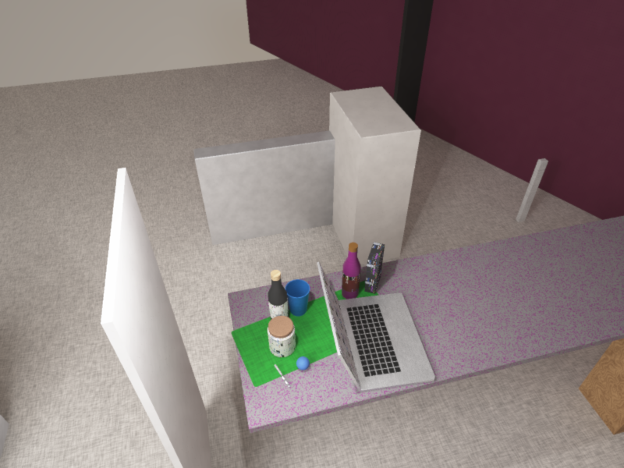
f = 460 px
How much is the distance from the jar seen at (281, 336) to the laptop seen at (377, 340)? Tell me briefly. Just about 0.31 metres.
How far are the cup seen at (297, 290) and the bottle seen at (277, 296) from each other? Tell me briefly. They're about 0.15 metres apart.
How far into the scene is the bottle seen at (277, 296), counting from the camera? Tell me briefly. Depth: 1.40 metres.
